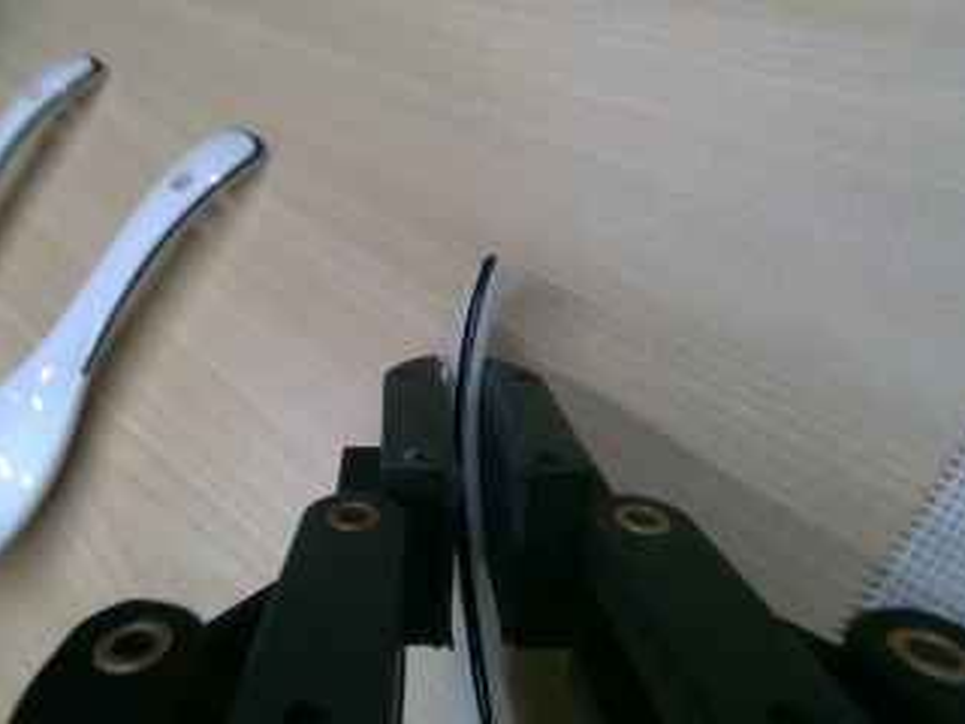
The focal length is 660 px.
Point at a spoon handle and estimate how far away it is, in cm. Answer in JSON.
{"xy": [224, 155], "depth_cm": 15.6}
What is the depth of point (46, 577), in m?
0.150
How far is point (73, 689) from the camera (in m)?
0.050
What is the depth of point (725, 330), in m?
0.105
